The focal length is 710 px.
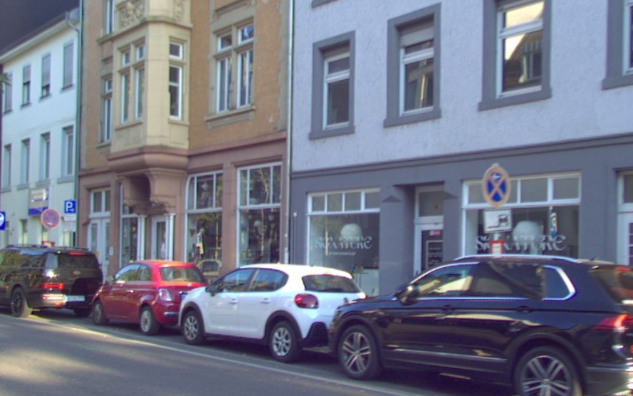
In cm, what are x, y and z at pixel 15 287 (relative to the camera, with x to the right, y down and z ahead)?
(-739, 213, 1700)

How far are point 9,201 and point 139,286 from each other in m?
19.8

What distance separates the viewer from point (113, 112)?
21671mm

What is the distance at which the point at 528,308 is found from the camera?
756 cm

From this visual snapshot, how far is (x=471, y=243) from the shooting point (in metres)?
14.0

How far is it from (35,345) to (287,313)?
491 cm

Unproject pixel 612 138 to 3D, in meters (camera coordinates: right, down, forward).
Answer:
(4.71, -0.91, 11.64)

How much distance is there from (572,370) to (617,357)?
0.44 metres

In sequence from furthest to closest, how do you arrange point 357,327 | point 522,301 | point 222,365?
point 222,365 > point 357,327 > point 522,301

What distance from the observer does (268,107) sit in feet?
59.7

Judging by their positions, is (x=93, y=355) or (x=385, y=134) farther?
(x=385, y=134)

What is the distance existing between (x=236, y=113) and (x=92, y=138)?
8752 mm

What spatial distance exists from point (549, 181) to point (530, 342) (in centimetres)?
571

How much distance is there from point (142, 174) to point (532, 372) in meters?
15.4

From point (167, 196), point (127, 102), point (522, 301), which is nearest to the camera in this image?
point (522, 301)

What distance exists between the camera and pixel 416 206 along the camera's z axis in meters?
15.2

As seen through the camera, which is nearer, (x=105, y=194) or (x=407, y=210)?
(x=407, y=210)

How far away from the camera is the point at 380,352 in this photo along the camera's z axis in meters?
8.91

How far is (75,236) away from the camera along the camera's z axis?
1013 inches

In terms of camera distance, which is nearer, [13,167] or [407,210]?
[407,210]

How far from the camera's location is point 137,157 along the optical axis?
20.3 metres

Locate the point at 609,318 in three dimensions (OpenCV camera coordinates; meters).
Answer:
(2.85, 1.15, 7.00)

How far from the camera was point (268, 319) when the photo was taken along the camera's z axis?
10881 mm
